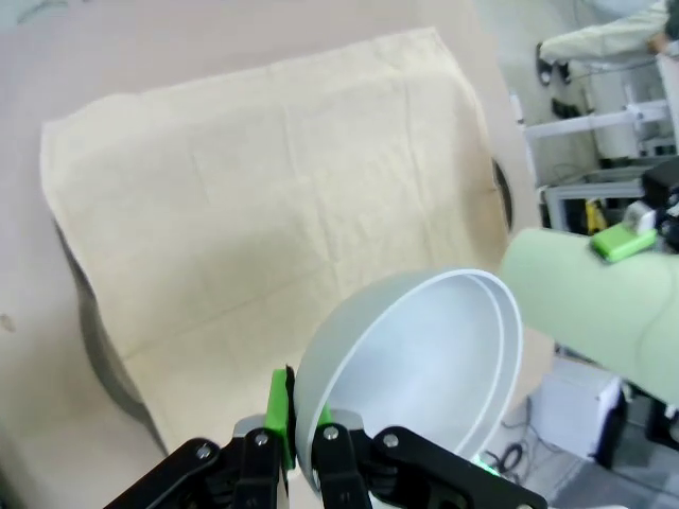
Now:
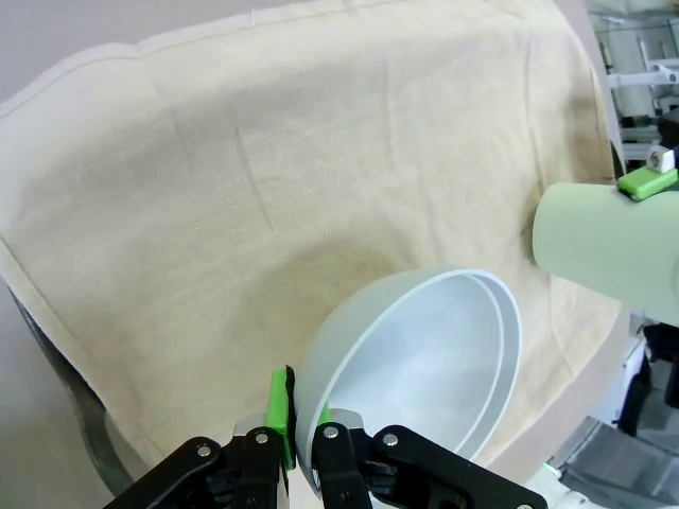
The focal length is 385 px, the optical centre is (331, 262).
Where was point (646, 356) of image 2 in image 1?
[623, 391]
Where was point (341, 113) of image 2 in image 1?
[254, 140]
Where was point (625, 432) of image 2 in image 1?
[602, 465]
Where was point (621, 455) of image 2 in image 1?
[604, 493]
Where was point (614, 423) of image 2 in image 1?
[590, 457]
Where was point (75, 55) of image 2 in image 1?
[100, 97]
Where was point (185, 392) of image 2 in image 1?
[144, 306]
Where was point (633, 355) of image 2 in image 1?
[608, 388]
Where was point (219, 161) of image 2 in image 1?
[178, 165]
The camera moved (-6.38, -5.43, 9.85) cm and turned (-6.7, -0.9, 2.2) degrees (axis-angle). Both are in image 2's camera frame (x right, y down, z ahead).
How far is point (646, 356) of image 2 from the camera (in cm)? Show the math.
In image 1: (623, 391)
Lens distortion: too large to triangulate
Depth by eye ≈ 155.1 cm
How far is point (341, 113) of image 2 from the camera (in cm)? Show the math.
In image 1: (254, 140)
Lens distortion: too large to triangulate
Depth by eye ≈ 17.3 cm
